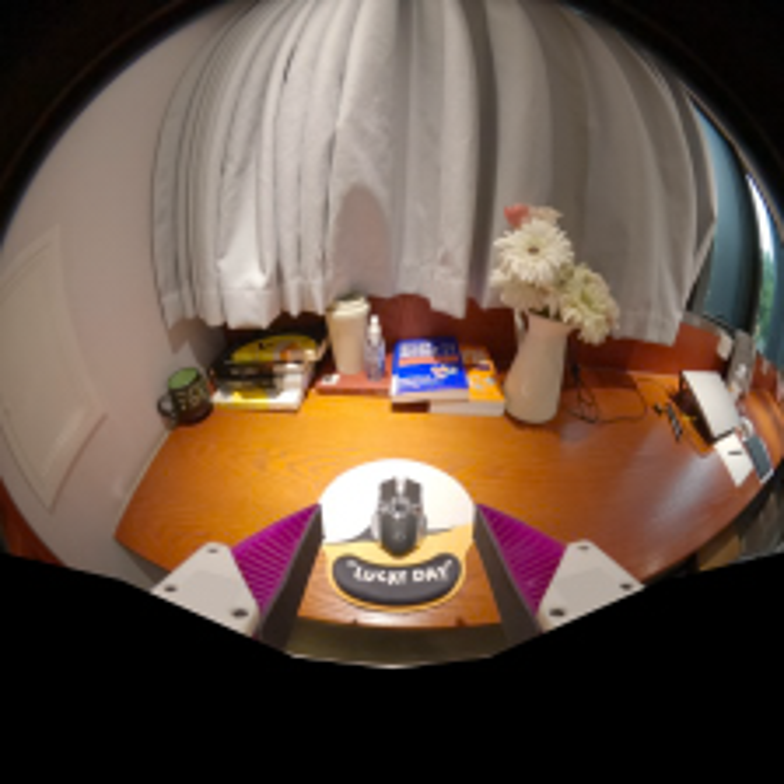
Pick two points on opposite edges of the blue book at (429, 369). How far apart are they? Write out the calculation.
Actual size ≈ 14.4 cm
Edges: (393, 369), (463, 369)
Size in the image = 463 - 393 = 70 px
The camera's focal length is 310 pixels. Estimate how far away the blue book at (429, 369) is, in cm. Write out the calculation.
Distance from the camera = focal length * actual size / size in the image = 310 * 14.4 / 70 = 63.8 cm
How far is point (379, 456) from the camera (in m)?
0.508
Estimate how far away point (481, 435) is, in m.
0.545
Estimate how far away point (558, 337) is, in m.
0.477
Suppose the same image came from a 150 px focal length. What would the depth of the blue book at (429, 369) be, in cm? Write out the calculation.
Distance from the camera = focal length * actual size / size in the image = 150 * 14.4 / 70 = 30.9 cm
